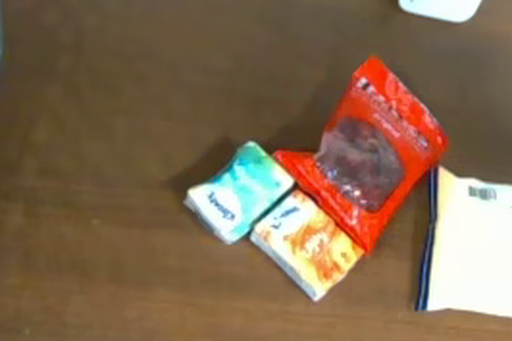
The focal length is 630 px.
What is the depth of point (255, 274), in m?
0.490
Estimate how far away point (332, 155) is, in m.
0.519
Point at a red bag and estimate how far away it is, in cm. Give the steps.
Pixel: (382, 141)
Edge pixels: (331, 115), (409, 192)
Apparent span = √((409 − 331)² + (192 − 115)²) = 110 px
Actual span ≈ 9.5 cm
Depth = focal length × actual span ÷ apparent span = 630 × 9.5 ÷ 110 = 54.4 cm
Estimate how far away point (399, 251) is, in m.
0.533
